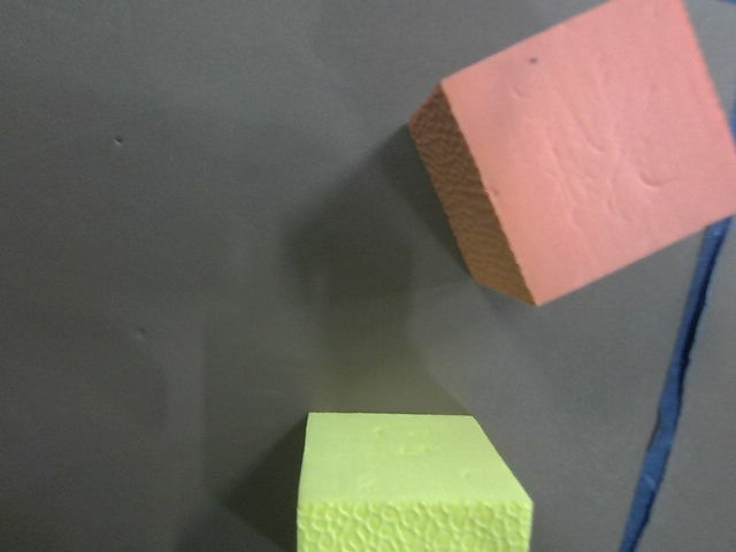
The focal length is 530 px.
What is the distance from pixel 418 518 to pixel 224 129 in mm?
127

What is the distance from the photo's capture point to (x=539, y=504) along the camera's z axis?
7.49 inches

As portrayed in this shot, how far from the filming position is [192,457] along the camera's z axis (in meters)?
0.18

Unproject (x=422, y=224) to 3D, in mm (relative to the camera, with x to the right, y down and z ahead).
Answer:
(18, -18, 177)

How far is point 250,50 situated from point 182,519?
158 millimetres

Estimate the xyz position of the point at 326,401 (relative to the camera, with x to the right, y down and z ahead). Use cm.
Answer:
(-1.4, 4.2, 18.2)

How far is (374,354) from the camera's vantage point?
0.595 ft

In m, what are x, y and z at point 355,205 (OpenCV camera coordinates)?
(-0.004, -0.024, 0.175)

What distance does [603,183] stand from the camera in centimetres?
12.1

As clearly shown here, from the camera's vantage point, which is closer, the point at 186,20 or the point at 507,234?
the point at 507,234

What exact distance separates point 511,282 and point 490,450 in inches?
2.00

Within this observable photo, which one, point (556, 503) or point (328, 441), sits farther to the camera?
point (556, 503)

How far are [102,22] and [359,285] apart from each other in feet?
0.38

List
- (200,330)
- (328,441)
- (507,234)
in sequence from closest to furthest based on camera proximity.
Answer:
1. (507,234)
2. (328,441)
3. (200,330)

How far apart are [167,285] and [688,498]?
0.651ft

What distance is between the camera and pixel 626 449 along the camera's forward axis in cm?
19.0

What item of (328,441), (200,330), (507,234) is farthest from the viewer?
(200,330)

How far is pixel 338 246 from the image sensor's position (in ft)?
0.58

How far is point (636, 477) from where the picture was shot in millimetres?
191

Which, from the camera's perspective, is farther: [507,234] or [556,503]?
[556,503]

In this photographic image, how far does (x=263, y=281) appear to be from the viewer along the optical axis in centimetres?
17.7

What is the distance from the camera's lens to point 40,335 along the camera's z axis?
0.17 m

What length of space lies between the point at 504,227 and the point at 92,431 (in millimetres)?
150
